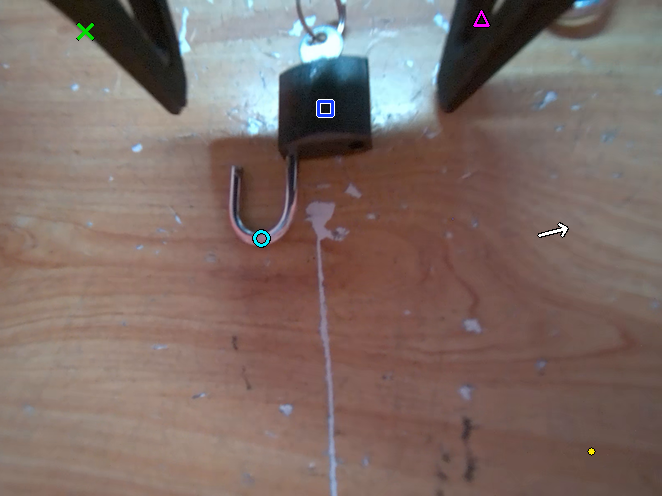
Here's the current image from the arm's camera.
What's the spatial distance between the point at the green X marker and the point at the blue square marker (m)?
0.062 meters
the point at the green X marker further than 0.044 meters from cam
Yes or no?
yes
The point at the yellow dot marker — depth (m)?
0.079 meters
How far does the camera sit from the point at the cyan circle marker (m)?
0.099 meters
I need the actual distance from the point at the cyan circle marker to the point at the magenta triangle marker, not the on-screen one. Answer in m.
0.090 meters
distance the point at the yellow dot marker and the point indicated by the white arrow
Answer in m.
0.059 meters
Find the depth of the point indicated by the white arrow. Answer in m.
0.091 meters
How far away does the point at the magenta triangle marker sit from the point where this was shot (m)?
0.084 meters
